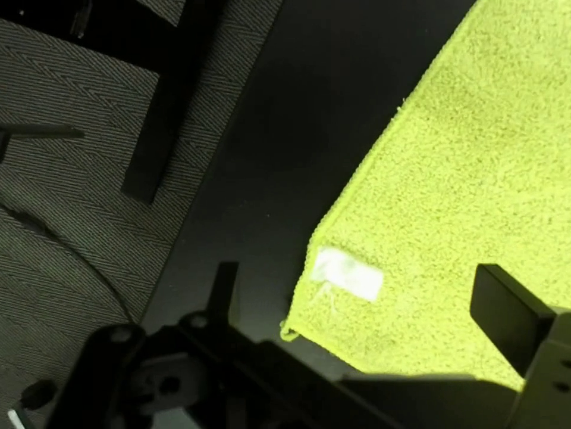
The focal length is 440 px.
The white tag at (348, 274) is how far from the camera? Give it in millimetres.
It's roughly 236 mm from the lens.

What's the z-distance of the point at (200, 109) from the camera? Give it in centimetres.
It's about 96.0 cm away.

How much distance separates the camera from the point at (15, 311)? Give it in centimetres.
It's roughly 112.9 cm from the lens.

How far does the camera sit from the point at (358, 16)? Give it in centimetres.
That's 21.1 cm.

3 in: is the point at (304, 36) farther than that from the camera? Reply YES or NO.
YES

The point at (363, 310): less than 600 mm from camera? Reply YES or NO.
YES

